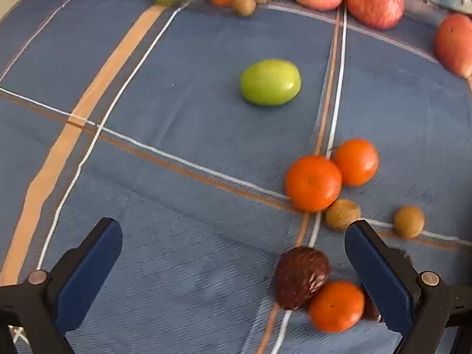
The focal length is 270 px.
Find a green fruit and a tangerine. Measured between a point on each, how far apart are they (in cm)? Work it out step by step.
Green fruit: pixel (271, 81), depth ≈ 21.4 cm
Tangerine: pixel (312, 180), depth ≈ 17.2 cm
Offset in the image plane ≈ 7.8 cm
Depth offset = 21.4 − 17.2 = 4.2 cm
Total distance = √(offset in the image plane² + depth offset²) = √(7.8² + 4.2²) = 8.9 cm
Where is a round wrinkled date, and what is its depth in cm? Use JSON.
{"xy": [303, 270], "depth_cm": 14.8}
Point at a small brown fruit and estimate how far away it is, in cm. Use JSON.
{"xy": [409, 219], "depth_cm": 16.5}
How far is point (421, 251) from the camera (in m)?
0.167
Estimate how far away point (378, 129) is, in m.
0.220
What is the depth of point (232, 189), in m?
0.202
